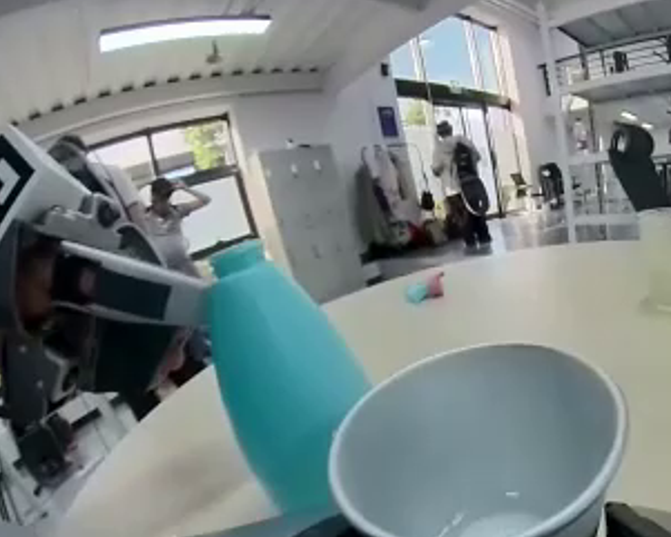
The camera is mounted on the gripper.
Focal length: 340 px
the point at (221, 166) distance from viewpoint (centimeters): 431.4
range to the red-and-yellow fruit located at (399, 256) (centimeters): no red-and-yellow fruit in view
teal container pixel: (273, 377)
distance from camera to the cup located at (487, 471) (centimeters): 8.6
